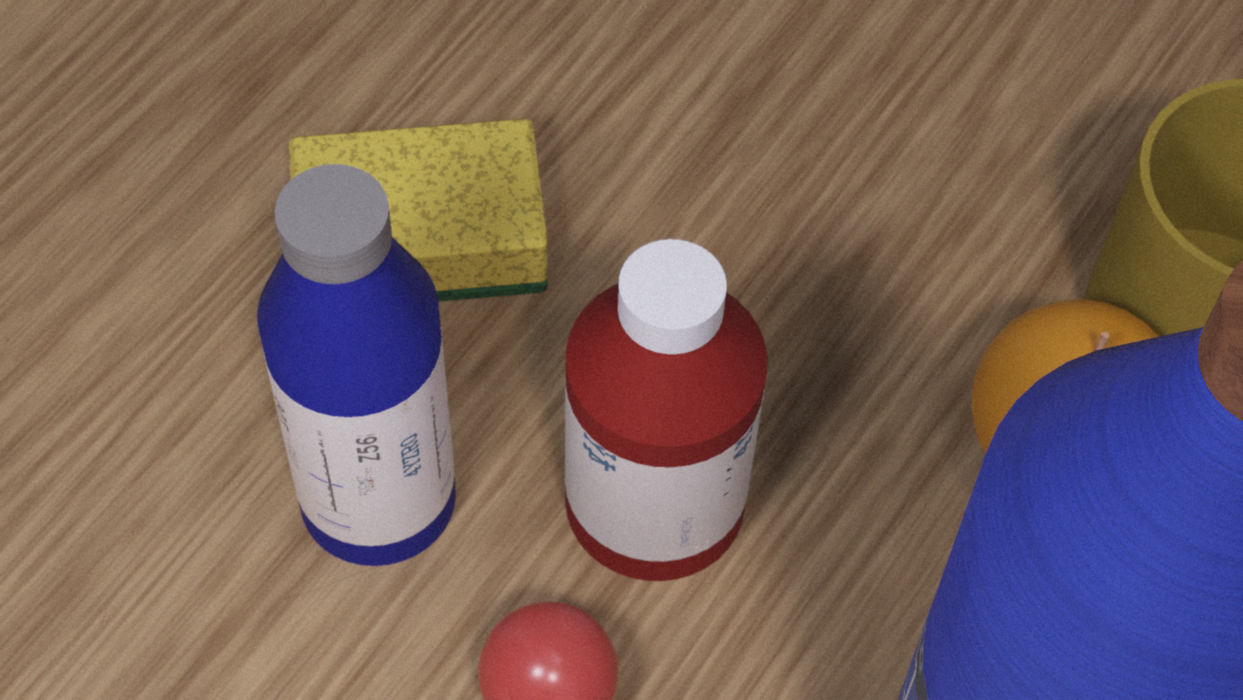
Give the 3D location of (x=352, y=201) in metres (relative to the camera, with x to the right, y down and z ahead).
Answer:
(-0.071, -0.039, 0.552)

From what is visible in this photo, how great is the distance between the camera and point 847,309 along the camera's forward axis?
2.400 ft

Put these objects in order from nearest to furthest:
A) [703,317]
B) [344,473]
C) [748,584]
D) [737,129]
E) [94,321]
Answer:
[703,317], [344,473], [748,584], [94,321], [737,129]

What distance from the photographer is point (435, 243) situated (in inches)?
27.73

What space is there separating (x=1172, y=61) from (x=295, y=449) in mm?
378

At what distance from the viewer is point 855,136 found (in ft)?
2.53

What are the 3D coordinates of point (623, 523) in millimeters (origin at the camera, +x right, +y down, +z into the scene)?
(1, 54, 644)

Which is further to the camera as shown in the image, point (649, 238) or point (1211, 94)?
point (649, 238)

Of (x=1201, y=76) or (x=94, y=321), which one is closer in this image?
(x=94, y=321)

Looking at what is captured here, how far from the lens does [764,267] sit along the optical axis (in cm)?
74.0

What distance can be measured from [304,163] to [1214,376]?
1.372 feet

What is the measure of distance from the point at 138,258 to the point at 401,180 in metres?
0.10

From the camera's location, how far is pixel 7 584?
0.67 meters

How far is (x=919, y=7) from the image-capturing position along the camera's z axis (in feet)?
2.64

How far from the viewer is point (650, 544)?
2.139 feet

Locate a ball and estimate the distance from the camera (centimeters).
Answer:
(548, 656), 61.4 centimeters

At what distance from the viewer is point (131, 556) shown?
67.4 cm

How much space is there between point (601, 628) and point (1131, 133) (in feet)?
0.96

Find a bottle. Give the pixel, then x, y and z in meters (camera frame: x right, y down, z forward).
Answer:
[357, 371], at (-0.073, 0.006, 0.576)
